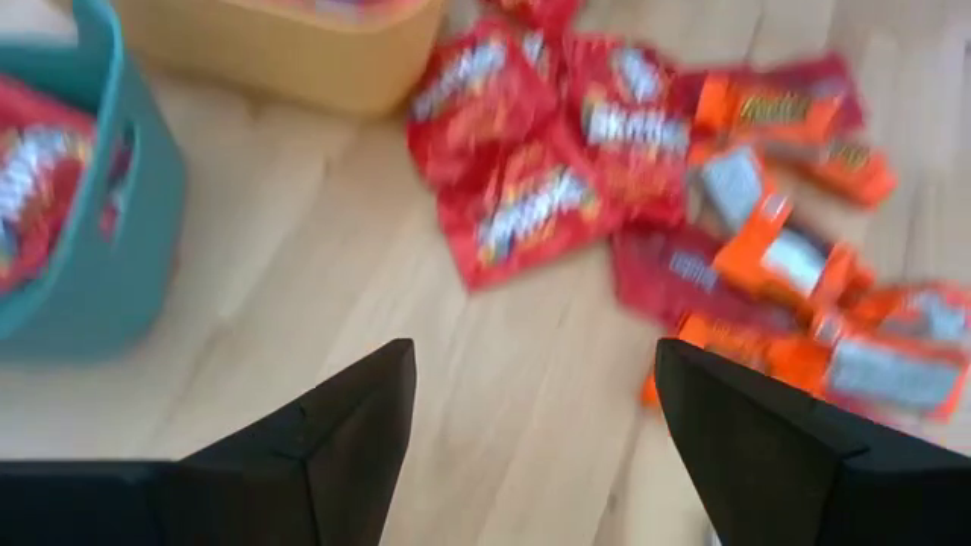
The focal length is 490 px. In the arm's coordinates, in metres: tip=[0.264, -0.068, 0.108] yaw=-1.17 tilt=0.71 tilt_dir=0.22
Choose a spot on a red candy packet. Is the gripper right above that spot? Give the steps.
Red candy packet: at (534, 211)
Going straight down, the gripper lands at: (473, 409)
Offset right in the picture ≈ 0.028 m
Offset up in the picture ≈ 0.094 m
Picture right, in the arm's axes = (cos(yaw), sin(yaw)) = (cos(-1.17), sin(-1.17)) = (0.390, -0.921)
Picture up, in the arm's axes = (-sin(yaw), cos(yaw)) = (0.921, 0.390)
Move = offset right × picture right + offset up × picture up = 0.028 × (0.390, -0.921) + 0.094 × (0.921, 0.390) = (0.097, 0.011) m
Target = tip + move = (0.264, -0.068) + (0.097, 0.011) = (0.361, -0.057) m
Distance to move = √(0.097² + 0.011²) = 0.098 m
Lined up (within 0.02 m)? 0.098 ≥ 0.02, so no
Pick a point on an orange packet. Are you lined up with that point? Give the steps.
Orange packet: at (744, 108)
Going straight down, the gripper lands at: (473, 409)
Offset right in the picture ≈ 0.149 m
Offset up in the picture ≈ 0.164 m
Picture right, in the arm's axes = (cos(yaw), sin(yaw)) = (cos(-1.17), sin(-1.17)) = (0.390, -0.921)
Picture up, in the arm's axes = (-sin(yaw), cos(yaw)) = (0.921, 0.390)
Move = offset right × picture right + offset up × picture up = 0.149 × (0.390, -0.921) + 0.164 × (0.921, 0.390) = (0.209, -0.073) m
Target = tip + move = (0.264, -0.068) + (0.209, -0.073) = (0.473, -0.141) m
Distance to move = √(0.209² + (-0.073)²) = 0.221 m
Lined up (within 0.02 m)? 0.221 ≥ 0.02, so no
